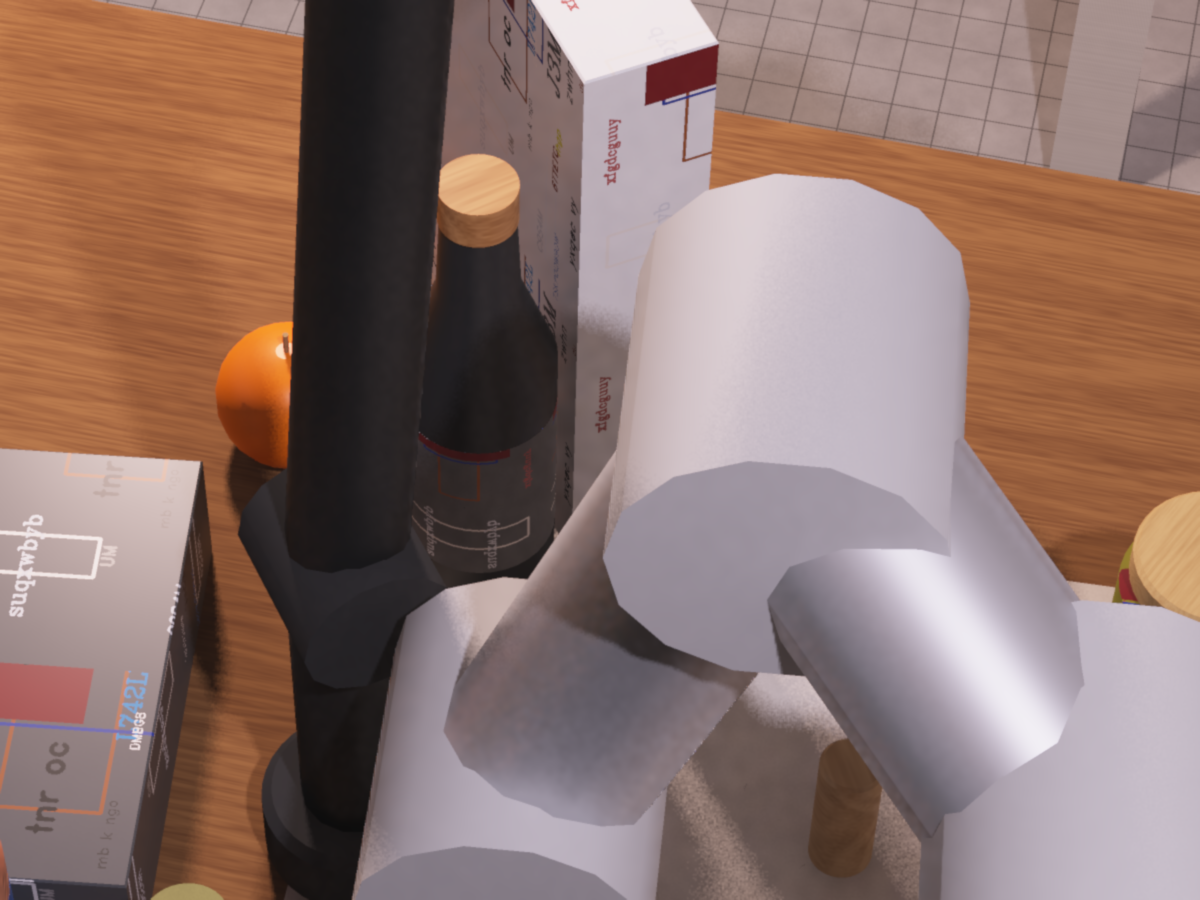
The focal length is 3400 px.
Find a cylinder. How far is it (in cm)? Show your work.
Pixel: (843, 812)
Opposite edges: (814, 804), (878, 812)
Size in pixels = √((878 − 814)² + (812 − 804)²) = 64 px
Physical size ≈ 2.4 cm
Distance = focal length × physical size / size in pixels = 3400 × 2.4 / 64 = 127.5 cm
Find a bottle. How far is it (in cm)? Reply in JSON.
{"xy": [485, 390], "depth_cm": 126.3}
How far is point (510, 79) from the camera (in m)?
1.268
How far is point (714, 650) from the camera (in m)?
0.964
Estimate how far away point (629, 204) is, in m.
1.246
